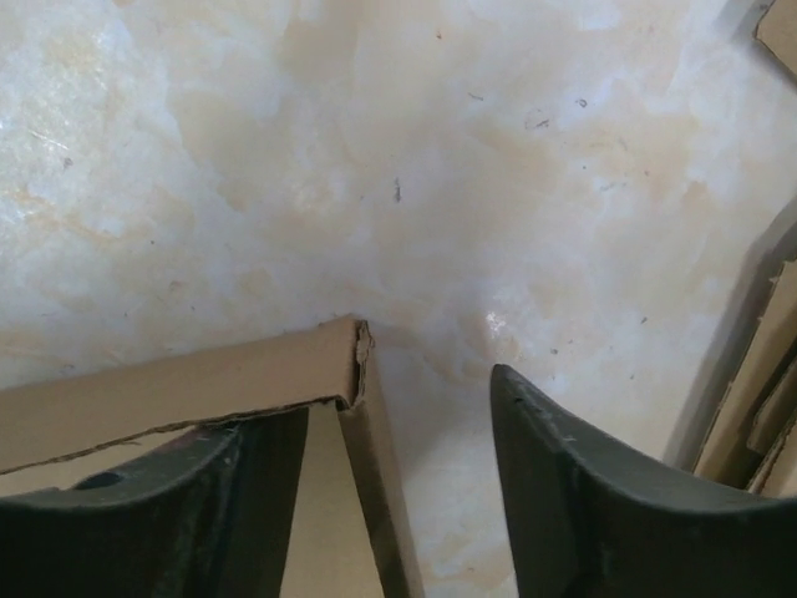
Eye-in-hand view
fingertips to the box at pixel (30,436) - 85 mm
